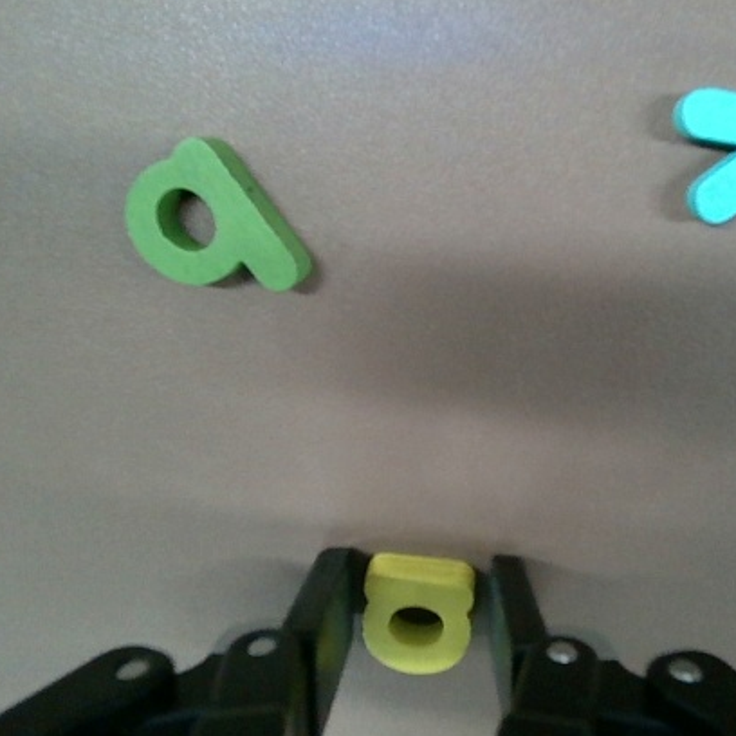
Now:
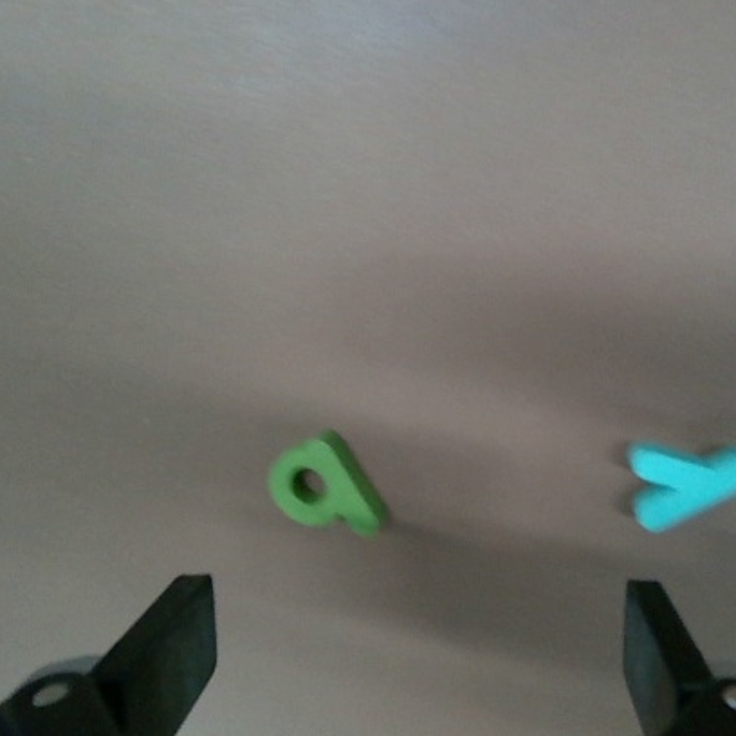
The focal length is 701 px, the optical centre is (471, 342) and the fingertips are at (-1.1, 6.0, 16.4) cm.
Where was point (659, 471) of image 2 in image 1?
[721, 123]
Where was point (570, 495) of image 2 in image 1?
[591, 194]
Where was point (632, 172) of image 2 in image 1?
out of view
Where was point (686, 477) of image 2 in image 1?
out of view
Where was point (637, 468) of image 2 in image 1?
[687, 124]
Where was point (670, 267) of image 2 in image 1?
out of view
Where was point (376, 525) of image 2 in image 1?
[297, 273]
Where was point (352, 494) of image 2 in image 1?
[256, 225]
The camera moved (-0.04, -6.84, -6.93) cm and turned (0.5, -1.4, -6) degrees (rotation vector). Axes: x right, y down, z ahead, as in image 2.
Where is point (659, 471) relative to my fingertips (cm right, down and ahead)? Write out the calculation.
Match in image 1: (721, 123)
Lens distortion: small
With the camera's turn undone = (721, 123) rotated by (-0.5, 1.4, 6) degrees = (761, 156)
Parallax in y = 156 - 471 = -315 px
Pixels from centre = 156 - 342 = -186 px
Depth = (focal length * move down - pixels from centre * move ahead) / parallax = (701 * (-6.84) - (-186) * (-6.93)) / (-315) = (-4794.84 - 1288.98) / (-315) = -6083.82 / (-315) = 19.3 cm
Right of the camera = (x - centre x) * depth / focal length = (659 - 471) * 19.3 / 701 = 5.2 cm
Down from the camera = (y - centre y) * depth / focal length = (471 - 342) * 19.3 / 701 = 3.6 cm
From the fingertips = (right, down, depth) - fingertips = (5.2, 3.6, 19.3) - (-1.1, 6.0, 16.4) = (6.3, -2.4, 2.9) cm
Between the fingers? no
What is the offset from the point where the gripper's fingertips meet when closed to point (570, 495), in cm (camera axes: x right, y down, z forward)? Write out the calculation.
Match in image 1: (591, 194)
Lens distortion: small
With the camera's turn undone = (591, 194) rotated by (-0.5, 1.4, 6) degrees = (623, 214)
Parallax in y = 214 - 495 = -281 px
Pixels from centre = 214 - 342 = -128 px
Depth = (focal length * move down - pixels from centre * move ahead) / parallax = (701 * (-6.84) - (-128) * (-6.93)) / (-281) = (-4794.84 - 887.04) / (-281) = -5681.88 / (-281) = 20.2 cm
Right of the camera = (x - centre x) * depth / focal length = (570 - 471) * 20.2 / 701 = 2.9 cm
Down from the camera = (y - centre y) * depth / focal length = (495 - 342) * 20.2 / 701 = 4.4 cm
From the fingertips = (right, down, depth) - fingertips = (2.9, 4.4, 20.2) - (-1.1, 6.0, 16.4) = (4.0, -1.6, 3.8) cm
Between the fingers? no
